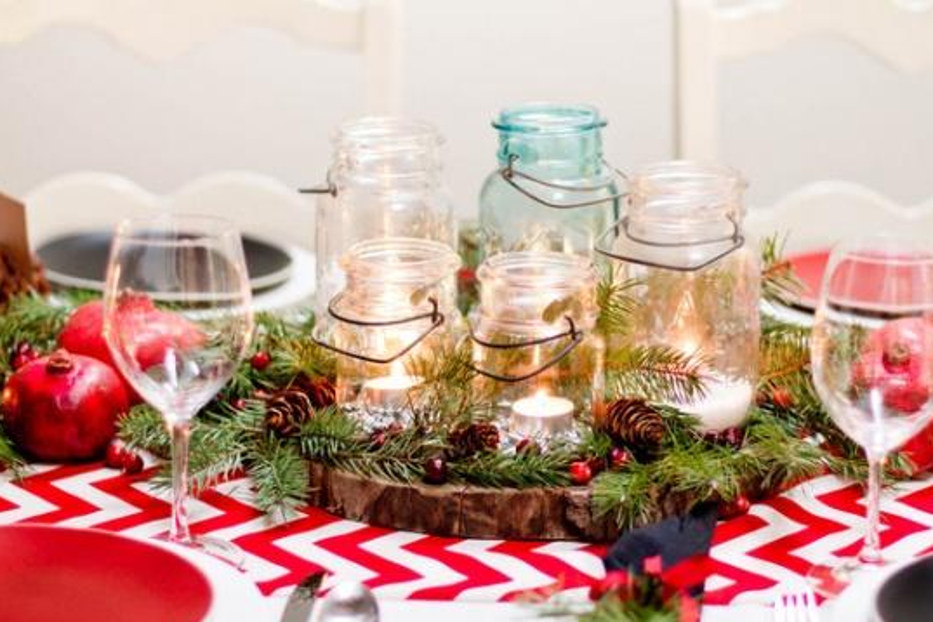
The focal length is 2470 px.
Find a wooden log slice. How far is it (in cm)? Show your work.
Position in the image: (466, 508)
Endpoints: (310, 494), (685, 511)
Apparent size = √((685 - 310)² + (511 - 494)²) = 375 px
True size ≈ 26.6 cm
Distance from the camera = focal length · true size / apparent size = 2470 · 26.6 / 375 = 175.2 cm
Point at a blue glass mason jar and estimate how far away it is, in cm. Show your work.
Position in the image: (548, 181)
Endpoints: (534, 249), (565, 106)
Apparent size = √((565 - 534)² + (249 - 106)²) = 146 px
True size ≈ 11.7 cm
Distance from the camera = focal length · true size / apparent size = 2470 · 11.7 / 146 = 197.9 cm
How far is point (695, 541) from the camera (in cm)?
162.5
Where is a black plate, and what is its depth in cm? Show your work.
Position in the image: (96, 247)
Endpoints: (39, 256), (291, 264)
Apparent size = √((291 - 39)² + (264 - 256)²) = 252 px
True size ≈ 24.3 cm
Distance from the camera = focal length · true size / apparent size = 2470 · 24.3 / 252 = 238.2 cm
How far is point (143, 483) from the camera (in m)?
1.854
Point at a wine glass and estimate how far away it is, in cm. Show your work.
Position in the image: (883, 360)
Endpoints: (845, 586), (897, 238)
Apparent size = √((897 - 845)² + (586 - 238)²) = 352 px
True size ≈ 23.3 cm
Distance from the camera = focal length · true size / apparent size = 2470 · 23.3 / 352 = 163.5 cm
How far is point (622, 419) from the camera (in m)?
1.807
